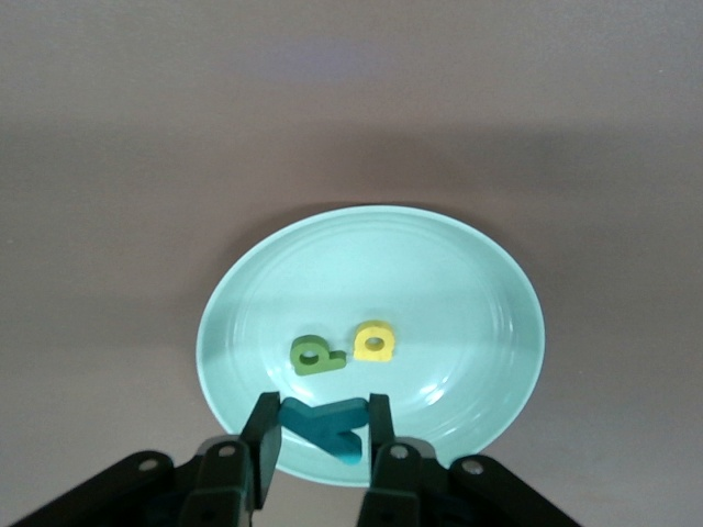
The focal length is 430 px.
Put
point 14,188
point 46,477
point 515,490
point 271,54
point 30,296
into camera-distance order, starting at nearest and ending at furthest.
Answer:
point 515,490
point 271,54
point 14,188
point 30,296
point 46,477

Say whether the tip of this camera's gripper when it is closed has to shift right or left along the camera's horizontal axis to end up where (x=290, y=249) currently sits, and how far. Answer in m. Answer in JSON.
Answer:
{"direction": "left", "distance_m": 0.023}

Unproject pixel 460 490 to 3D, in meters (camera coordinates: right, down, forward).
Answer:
(0.026, 0.055, 0.103)

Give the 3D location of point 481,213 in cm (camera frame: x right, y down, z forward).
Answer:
(7.1, -2.9, 23.5)

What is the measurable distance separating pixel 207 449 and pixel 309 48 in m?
0.17

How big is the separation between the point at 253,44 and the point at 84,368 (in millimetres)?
221

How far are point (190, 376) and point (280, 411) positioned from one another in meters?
0.15

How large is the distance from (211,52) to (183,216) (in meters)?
0.08

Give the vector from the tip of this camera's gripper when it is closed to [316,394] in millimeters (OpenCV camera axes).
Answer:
(-14, 25, 116)

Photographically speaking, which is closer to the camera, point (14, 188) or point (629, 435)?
point (14, 188)

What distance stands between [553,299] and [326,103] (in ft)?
0.58

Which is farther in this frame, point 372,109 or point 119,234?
point 119,234

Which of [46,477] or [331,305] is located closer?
[331,305]

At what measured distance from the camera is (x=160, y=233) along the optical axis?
0.23 metres

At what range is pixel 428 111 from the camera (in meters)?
0.21

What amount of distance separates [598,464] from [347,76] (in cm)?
33.7

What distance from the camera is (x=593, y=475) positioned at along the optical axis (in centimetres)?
33.4

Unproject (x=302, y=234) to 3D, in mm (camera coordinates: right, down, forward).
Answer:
(-26, -16, 218)

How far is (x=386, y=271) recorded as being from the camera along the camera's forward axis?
24.3 cm

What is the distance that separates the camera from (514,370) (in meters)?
0.26

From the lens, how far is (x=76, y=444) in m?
0.29

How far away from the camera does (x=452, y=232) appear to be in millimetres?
219

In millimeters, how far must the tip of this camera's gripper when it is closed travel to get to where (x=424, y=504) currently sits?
65

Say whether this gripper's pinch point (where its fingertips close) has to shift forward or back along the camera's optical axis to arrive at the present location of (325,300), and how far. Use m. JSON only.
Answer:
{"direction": "forward", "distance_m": 0.085}

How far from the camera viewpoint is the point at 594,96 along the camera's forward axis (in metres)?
0.21

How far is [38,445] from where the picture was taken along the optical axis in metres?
0.29

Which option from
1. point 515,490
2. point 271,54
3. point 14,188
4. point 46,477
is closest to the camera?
point 515,490
